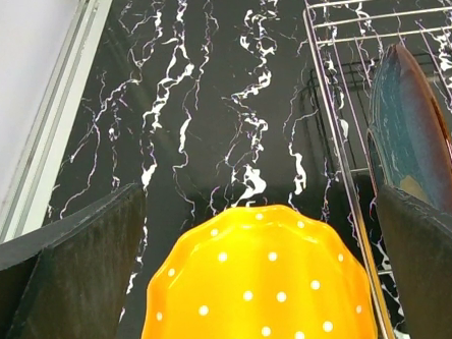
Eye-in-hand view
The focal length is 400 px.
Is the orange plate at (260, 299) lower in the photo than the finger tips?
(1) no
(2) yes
2
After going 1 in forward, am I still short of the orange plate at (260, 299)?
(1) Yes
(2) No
1
